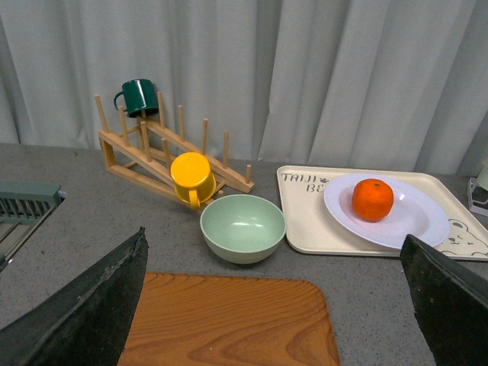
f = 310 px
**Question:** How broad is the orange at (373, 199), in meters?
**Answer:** 0.069

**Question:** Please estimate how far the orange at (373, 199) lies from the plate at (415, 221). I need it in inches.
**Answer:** 5.1

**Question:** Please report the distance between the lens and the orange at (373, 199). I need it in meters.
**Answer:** 0.538

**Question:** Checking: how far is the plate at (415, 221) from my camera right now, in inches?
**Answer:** 23.3

